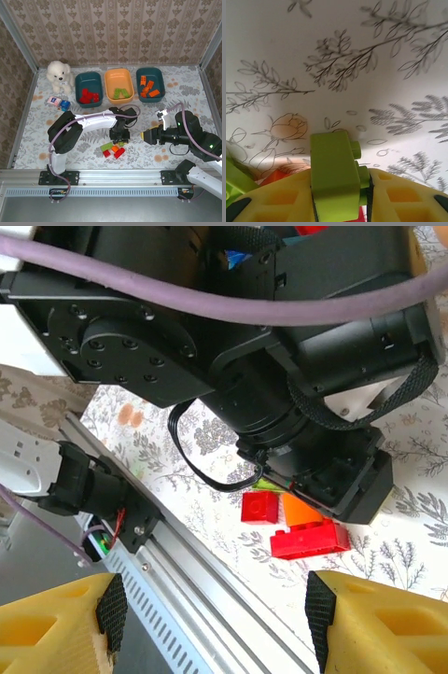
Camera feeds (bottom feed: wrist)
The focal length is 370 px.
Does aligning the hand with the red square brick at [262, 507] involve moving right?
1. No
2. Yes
2
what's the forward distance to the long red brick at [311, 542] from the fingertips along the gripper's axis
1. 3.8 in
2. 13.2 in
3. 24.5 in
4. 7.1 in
4
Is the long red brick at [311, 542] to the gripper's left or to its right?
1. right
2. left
1
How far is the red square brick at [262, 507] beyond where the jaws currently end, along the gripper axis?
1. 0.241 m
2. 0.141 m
1
